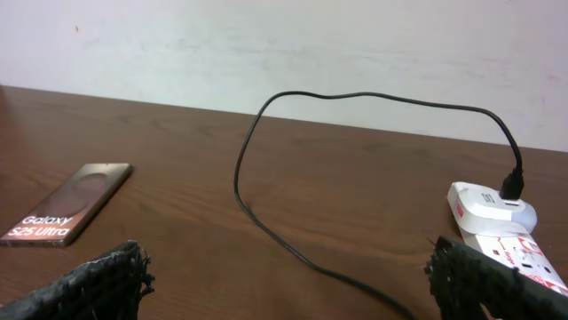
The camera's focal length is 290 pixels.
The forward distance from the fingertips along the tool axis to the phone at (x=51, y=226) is 0.190 m.
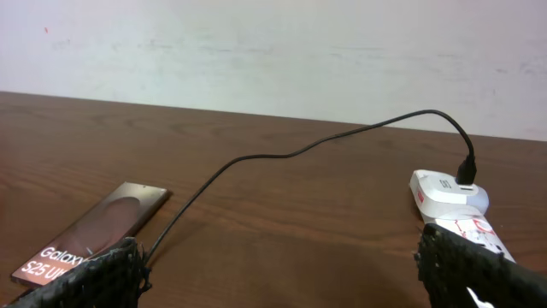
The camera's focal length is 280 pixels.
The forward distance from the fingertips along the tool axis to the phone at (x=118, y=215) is 0.196 m.
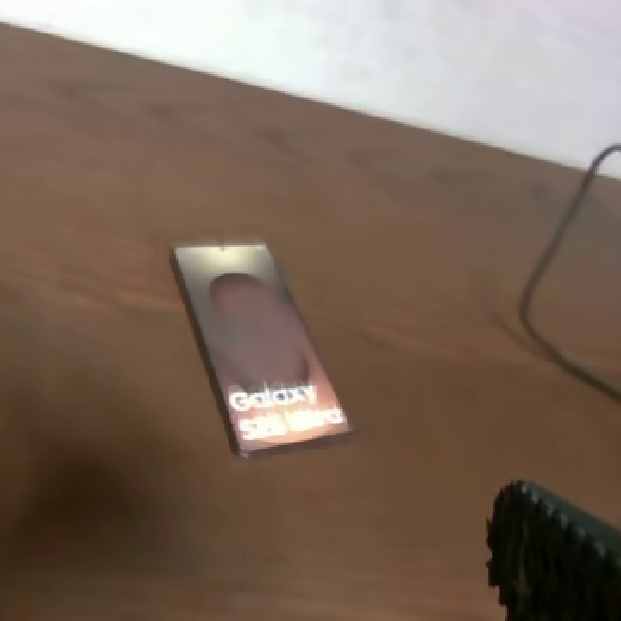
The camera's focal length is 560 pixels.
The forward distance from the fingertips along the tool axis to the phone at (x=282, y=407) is 0.204 m.
